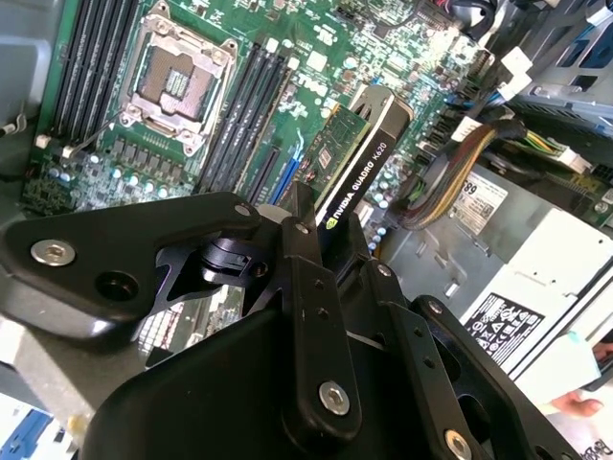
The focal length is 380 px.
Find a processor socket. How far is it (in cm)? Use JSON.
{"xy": [179, 72], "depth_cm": 30.3}
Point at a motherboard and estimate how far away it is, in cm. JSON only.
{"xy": [177, 98], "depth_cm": 31.1}
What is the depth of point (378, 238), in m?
0.375
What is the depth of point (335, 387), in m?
0.067
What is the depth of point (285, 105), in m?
0.323
